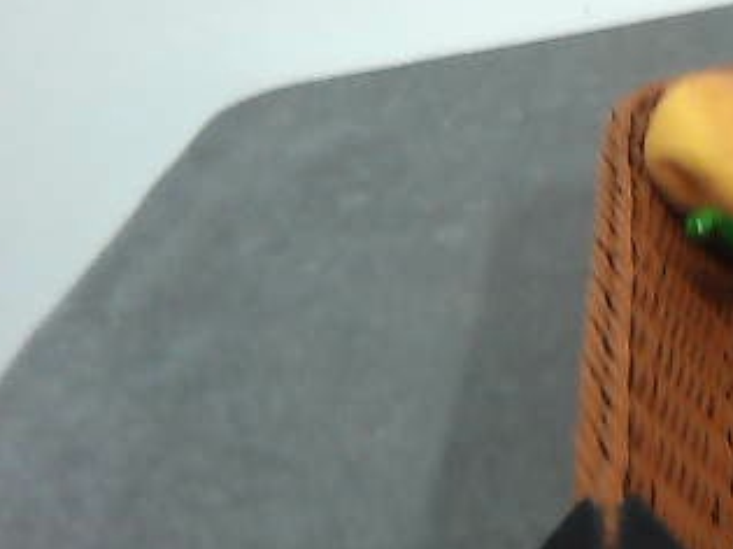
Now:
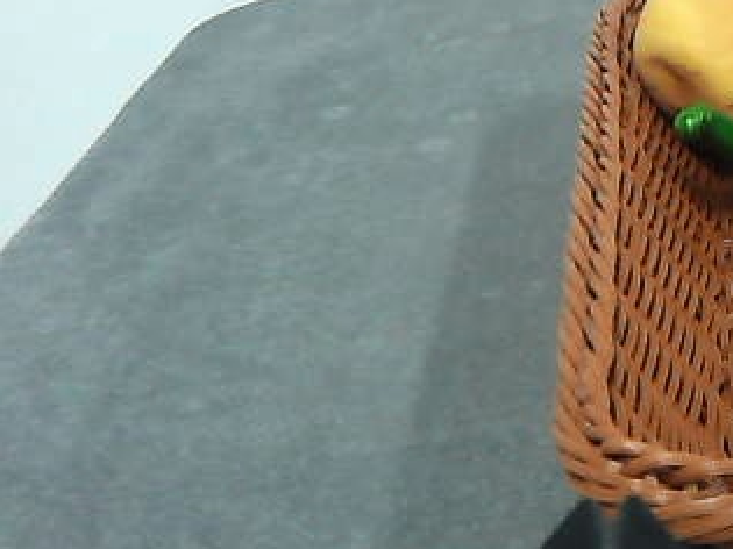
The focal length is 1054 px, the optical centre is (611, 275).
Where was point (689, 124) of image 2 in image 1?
[699, 227]
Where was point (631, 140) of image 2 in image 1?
[643, 241]
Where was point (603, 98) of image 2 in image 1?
[616, 200]
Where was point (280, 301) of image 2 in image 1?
[300, 392]
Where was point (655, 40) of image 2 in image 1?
[666, 145]
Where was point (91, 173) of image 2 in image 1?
[115, 261]
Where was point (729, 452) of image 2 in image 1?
out of view
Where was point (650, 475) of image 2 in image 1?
out of view
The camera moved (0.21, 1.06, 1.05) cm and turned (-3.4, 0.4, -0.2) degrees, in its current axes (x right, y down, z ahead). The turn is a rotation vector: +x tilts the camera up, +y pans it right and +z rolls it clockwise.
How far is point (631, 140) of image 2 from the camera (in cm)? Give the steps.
Match in image 1: (643, 241)
Lens distortion: small
With the camera's turn undone = (643, 241) rotated by (3.4, -0.4, 0.2) degrees = (636, 178)
Disparity in y = 178 - 140 = 38 px
Pixels from centre = 178 - 275 = -97 px
Depth = (focal length · move down - pixels from centre · move ahead) / disparity = (1054 · 1.06 - (-97) · 1.05) / 38 = (1117.24 - (-101.85)) / 38 = 1219.09 / 38 = 32.1 cm
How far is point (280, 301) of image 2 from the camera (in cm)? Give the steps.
Match in image 1: (300, 392)
Lens distortion: small
With the camera's turn undone = (300, 392) rotated by (3.4, -0.4, 0.2) degrees = (293, 328)
Disparity in y = 328 - 301 = 27 px
Pixels from centre = 328 - 275 = 53 px
Depth = (focal length · move down - pixels from centre · move ahead) / disparity = (1054 · 1.06 - 53 · 1.05) / 27 = (1117.24 - 55.65) / 27 = 1061.59 / 27 = 39.3 cm
